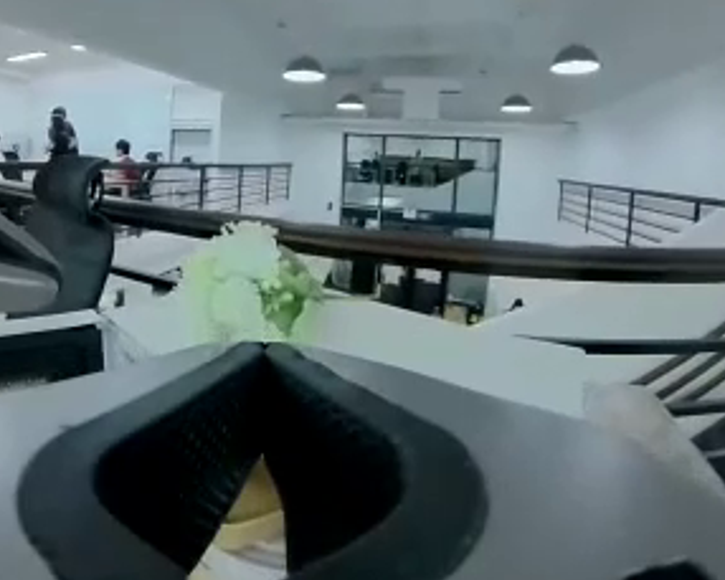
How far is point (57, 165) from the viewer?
81.9cm

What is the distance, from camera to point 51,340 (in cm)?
33.1

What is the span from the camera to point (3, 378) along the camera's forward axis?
304 millimetres

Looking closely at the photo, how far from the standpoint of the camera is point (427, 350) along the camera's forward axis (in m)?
0.426

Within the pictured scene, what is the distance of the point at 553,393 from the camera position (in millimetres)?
345

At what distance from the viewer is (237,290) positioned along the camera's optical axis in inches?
12.86

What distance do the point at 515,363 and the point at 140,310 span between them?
40.3cm

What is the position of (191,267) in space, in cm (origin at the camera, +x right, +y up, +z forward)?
(-16.4, 1.6, 35.1)

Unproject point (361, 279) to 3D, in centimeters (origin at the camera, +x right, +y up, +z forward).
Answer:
(-0.2, 2.5, 101.1)

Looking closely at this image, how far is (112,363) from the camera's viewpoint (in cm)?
37.5

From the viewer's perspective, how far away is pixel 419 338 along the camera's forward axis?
45.2 cm

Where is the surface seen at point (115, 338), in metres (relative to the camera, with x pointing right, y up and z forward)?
(-0.254, -0.066, 0.365)

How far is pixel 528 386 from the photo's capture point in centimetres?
36.1
